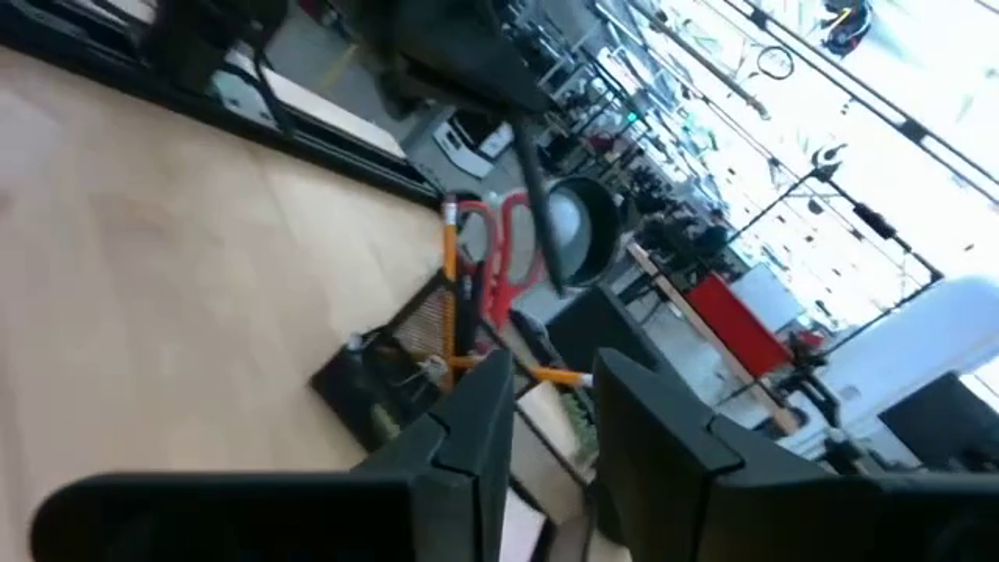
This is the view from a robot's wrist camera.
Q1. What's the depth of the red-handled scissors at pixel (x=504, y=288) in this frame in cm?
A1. 37.3

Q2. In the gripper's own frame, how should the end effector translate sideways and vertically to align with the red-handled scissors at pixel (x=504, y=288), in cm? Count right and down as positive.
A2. -0.9, 7.8

